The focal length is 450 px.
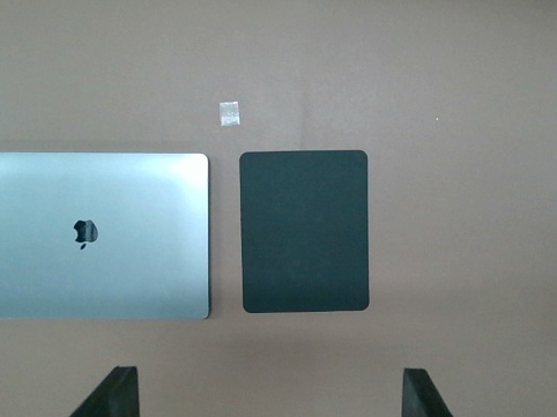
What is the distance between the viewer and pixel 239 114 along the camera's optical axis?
0.572 m

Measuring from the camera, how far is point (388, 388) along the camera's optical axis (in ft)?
1.910

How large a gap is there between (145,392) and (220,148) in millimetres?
334

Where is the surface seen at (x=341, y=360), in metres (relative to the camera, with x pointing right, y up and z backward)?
(0.083, -0.200, -0.582)

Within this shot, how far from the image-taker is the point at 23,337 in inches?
23.39

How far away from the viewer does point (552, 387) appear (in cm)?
57.5

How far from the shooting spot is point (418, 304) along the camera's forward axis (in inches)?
22.67

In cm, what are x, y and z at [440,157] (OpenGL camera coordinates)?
(20.9, 6.5, -56.6)

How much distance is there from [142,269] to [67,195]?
0.132 metres

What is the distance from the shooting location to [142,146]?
577 mm

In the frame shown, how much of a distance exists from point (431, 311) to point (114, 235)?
0.418 m

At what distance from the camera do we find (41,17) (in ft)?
1.883

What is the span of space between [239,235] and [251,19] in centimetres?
27.4

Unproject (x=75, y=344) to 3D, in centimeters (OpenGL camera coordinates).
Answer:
(-26.4, -17.8, -59.2)

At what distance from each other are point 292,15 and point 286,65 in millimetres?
63

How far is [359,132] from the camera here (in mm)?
568

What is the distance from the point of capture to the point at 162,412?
1.946 feet

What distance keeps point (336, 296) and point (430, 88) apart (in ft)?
0.960
